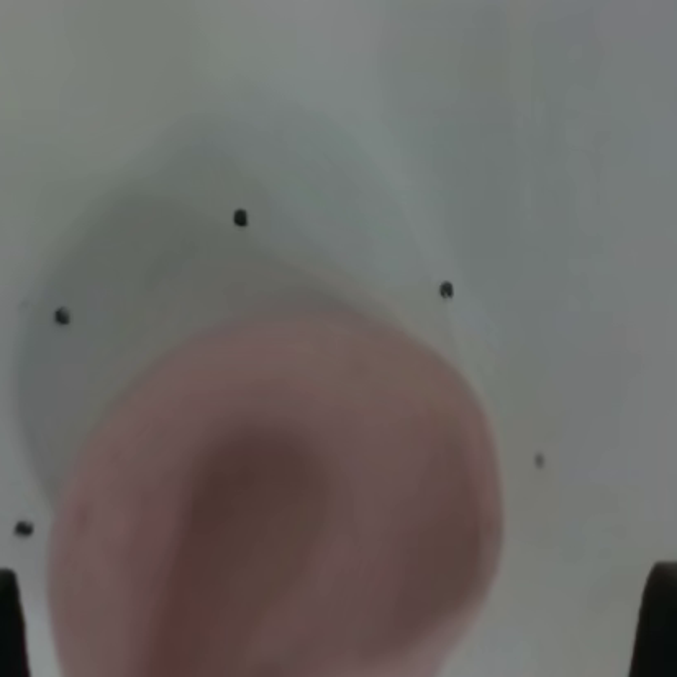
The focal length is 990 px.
Operator: How far am I from the fruit at (x=272, y=546), measured at the fingertips?
Robot: The fruit at (x=272, y=546) is located 2 in from the end effector's fingertips.
